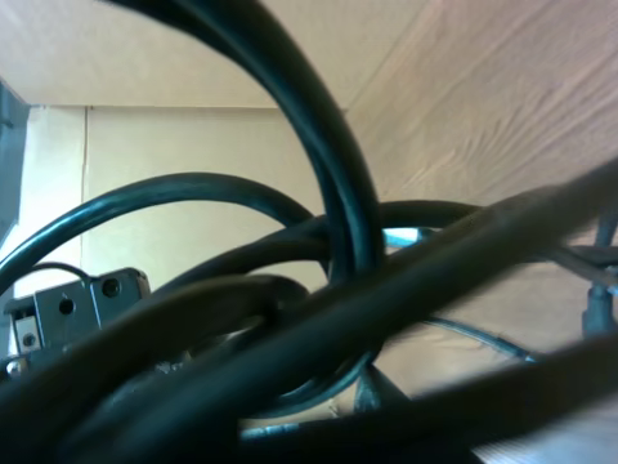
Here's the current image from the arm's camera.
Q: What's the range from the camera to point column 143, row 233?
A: 100.6 centimeters
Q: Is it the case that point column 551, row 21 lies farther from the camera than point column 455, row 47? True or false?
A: False
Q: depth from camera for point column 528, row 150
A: 50.6 centimeters
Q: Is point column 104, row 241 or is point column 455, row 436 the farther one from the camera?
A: Point column 104, row 241
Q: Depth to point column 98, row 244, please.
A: 98.8 centimeters
